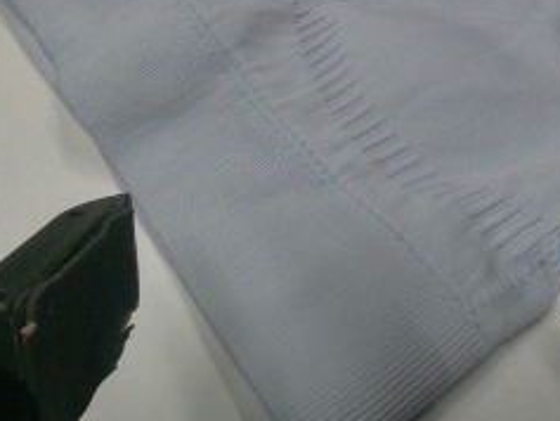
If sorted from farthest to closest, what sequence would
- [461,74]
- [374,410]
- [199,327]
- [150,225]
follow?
[461,74] → [150,225] → [199,327] → [374,410]

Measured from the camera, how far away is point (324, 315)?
0.14m

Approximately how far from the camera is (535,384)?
13.2cm

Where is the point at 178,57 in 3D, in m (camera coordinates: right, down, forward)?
(-0.037, -0.056, 0.186)

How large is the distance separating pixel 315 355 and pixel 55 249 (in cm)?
8.0

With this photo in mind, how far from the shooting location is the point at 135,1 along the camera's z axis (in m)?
0.21

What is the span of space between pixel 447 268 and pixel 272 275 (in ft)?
0.17

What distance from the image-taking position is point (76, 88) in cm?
20.0

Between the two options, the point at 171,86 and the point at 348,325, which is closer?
the point at 348,325

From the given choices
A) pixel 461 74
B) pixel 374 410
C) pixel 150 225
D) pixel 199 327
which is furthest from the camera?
pixel 461 74

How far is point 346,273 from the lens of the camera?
0.484 feet

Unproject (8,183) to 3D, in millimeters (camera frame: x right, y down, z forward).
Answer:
(-95, -10, 183)

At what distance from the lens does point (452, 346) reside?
0.13 metres

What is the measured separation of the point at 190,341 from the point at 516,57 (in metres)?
0.16

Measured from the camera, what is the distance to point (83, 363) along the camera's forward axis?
2.97 inches

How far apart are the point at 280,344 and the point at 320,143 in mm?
70

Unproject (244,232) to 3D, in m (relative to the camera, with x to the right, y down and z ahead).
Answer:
(-0.011, 0.007, 0.159)

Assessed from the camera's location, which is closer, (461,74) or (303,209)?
(303,209)

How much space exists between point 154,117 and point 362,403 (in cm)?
11.8

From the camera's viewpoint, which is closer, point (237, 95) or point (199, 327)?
point (199, 327)

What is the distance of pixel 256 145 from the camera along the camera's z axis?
0.578 feet

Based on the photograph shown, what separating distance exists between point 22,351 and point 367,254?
0.10 metres

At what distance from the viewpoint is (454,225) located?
0.15 metres
